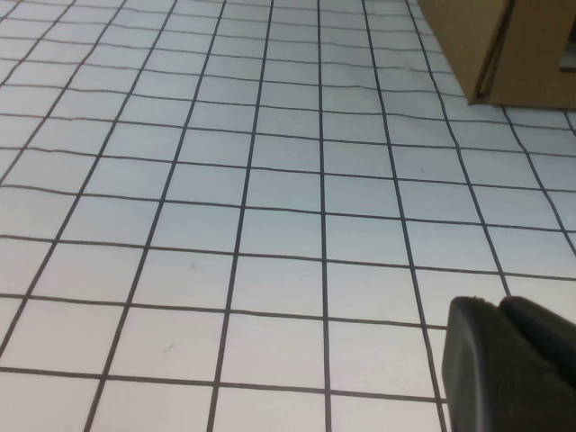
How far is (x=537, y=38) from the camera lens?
36.8 centimetres

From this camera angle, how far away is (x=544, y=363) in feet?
0.283

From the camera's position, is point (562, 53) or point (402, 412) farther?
point (562, 53)

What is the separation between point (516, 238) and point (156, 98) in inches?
10.08

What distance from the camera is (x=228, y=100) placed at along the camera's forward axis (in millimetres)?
398

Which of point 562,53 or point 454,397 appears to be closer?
point 454,397

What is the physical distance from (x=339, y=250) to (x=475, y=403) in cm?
21.9

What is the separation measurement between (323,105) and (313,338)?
0.675 feet

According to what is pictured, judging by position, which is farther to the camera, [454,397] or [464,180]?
[464,180]

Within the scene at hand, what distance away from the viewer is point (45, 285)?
26.1 centimetres

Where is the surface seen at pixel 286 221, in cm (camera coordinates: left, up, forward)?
(0.2, 0.0, 30.5)

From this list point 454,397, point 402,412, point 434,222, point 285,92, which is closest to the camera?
point 454,397

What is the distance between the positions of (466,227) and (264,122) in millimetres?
153

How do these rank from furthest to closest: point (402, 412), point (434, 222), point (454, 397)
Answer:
point (434, 222)
point (402, 412)
point (454, 397)

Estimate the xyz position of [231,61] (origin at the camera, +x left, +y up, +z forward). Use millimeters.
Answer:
(47, 129, 442)

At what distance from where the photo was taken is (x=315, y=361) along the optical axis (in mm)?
239

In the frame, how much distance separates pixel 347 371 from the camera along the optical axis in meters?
0.237

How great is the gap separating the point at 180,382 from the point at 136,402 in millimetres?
19

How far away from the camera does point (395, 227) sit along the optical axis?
1.009 feet

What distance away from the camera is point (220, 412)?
0.719 ft

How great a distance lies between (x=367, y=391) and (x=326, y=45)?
0.333 m

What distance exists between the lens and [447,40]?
46.8cm

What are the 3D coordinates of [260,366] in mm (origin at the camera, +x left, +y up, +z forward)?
(13, -62, 236)
